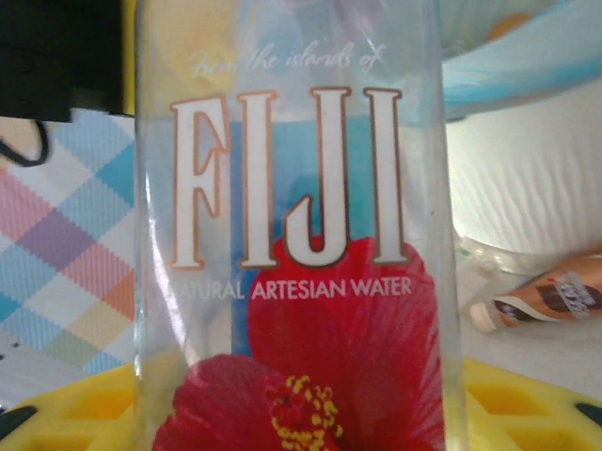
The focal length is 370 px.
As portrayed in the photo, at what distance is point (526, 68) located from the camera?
25.1 cm

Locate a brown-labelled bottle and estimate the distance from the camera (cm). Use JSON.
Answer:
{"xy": [555, 296], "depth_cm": 36.1}

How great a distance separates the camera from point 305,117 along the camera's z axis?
61 mm

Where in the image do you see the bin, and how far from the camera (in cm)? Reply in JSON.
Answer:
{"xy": [527, 188], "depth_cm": 33.6}

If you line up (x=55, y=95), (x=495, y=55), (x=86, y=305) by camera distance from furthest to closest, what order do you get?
(x=86, y=305) → (x=495, y=55) → (x=55, y=95)

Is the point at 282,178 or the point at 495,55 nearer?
the point at 282,178

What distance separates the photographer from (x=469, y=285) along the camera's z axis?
47.5cm

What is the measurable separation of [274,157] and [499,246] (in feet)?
1.423

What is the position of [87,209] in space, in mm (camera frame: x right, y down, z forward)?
(-365, -31, 639)

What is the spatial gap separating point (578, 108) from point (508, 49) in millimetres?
78

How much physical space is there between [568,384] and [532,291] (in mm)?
90

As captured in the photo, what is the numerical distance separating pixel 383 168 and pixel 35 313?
800 millimetres

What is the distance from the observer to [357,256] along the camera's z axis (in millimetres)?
59

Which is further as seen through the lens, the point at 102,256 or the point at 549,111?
the point at 102,256

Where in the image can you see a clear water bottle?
(293, 236)

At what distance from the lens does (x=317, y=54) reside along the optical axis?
61mm

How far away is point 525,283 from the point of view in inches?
15.52

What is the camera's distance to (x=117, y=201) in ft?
2.145

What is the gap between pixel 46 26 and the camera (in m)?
0.136

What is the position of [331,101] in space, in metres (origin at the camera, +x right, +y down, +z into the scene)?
(0.006, -0.021, 0.061)
